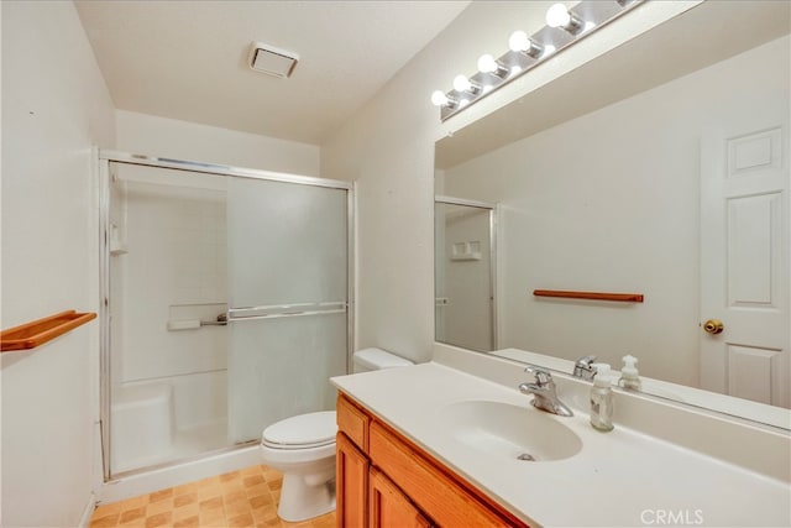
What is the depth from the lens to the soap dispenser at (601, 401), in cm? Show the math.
Edge pixels: (601, 363), (602, 431)
Real span across the line of sight ≈ 17.7 cm
Span in pixels = sqrt((602 - 601)^2 + (431 - 363)^2) = 68 px
Focal length ≈ 350 px
Depth = focal length * real span / span in pixels = 350 * 17.7 / 68 = 91.1 cm
